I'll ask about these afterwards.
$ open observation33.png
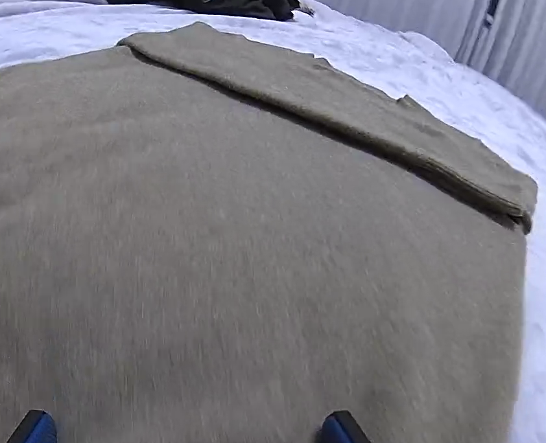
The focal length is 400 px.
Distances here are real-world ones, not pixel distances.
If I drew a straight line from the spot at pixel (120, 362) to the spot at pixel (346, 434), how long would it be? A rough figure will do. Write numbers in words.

Six centimetres

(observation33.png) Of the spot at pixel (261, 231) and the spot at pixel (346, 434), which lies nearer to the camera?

The spot at pixel (346, 434)

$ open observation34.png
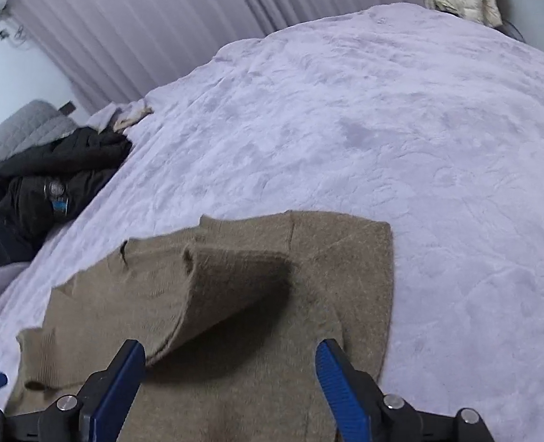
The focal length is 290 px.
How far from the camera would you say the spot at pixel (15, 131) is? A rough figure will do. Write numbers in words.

One hundred one centimetres

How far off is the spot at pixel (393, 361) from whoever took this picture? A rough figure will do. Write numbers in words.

Fourteen centimetres

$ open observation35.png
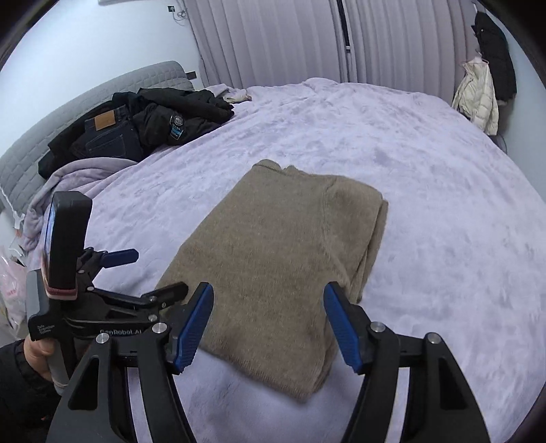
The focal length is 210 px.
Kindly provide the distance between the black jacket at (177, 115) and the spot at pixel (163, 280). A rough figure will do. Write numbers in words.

Sixty-one centimetres

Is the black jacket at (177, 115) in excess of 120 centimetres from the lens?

No

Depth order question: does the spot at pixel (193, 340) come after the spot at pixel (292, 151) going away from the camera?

No

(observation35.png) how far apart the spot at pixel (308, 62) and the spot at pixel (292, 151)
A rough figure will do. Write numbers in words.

One hundred forty-eight centimetres

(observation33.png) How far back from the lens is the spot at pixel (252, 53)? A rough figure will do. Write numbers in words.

Forty-three centimetres

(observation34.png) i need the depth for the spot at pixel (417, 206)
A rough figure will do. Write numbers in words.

Twenty-one centimetres

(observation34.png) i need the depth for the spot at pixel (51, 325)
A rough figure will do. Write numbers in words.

Twenty-nine centimetres

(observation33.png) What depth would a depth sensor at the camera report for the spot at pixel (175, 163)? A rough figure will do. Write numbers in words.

Nineteen centimetres

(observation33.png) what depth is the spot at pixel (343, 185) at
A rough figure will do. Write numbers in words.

Twenty-one centimetres

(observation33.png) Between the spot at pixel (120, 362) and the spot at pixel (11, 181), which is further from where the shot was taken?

The spot at pixel (11, 181)

